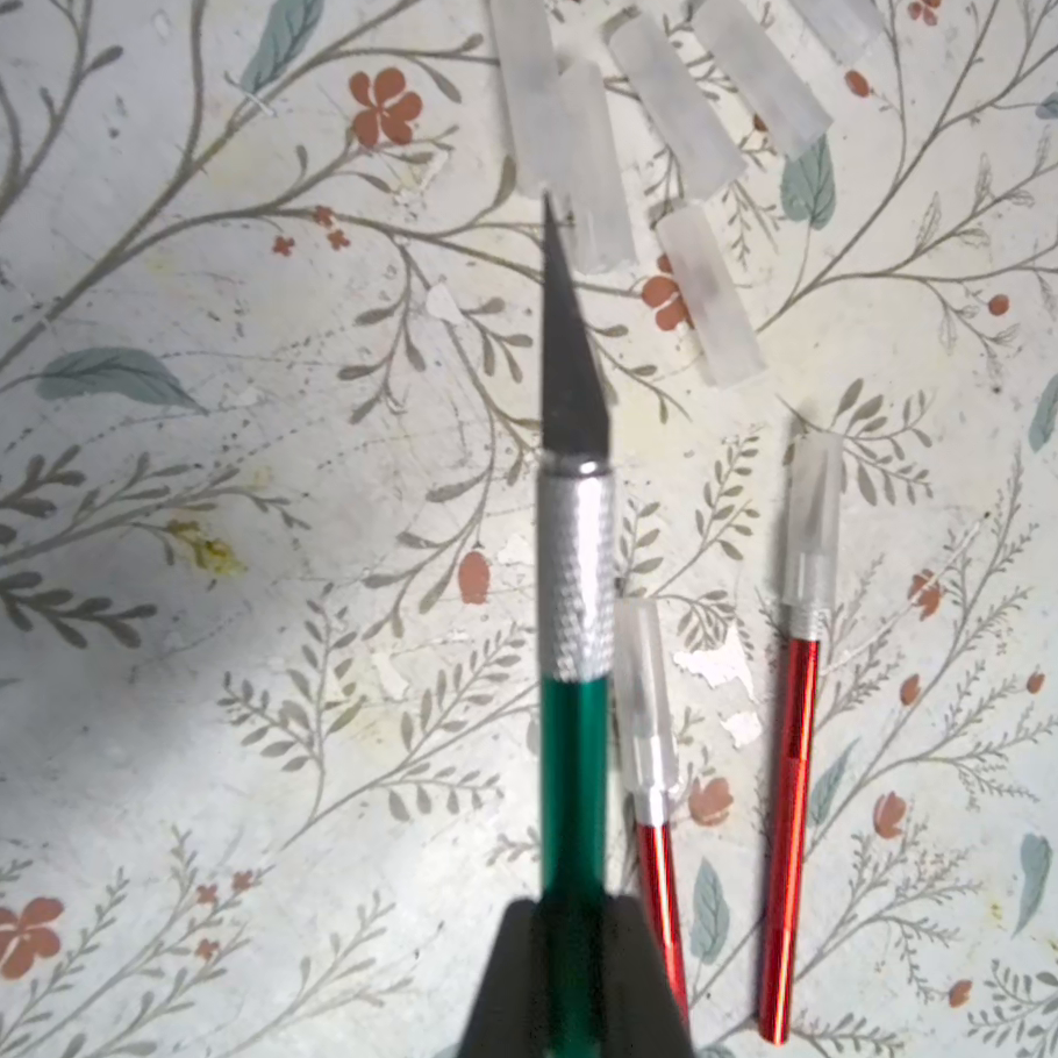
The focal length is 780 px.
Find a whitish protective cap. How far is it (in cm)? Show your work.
Position in the image: (687, 240)
Opposite edges: (678, 208), (741, 379)
Size in pixels = √((741 − 678)² + (379 − 208)²) = 182 px
Physical size ≈ 4.0 cm
Distance from the camera = focal length × physical size / size in pixels = 780 × 4.0 / 182 = 17.1 cm
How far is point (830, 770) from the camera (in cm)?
20.5
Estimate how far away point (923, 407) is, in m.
0.215
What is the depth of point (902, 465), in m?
0.213
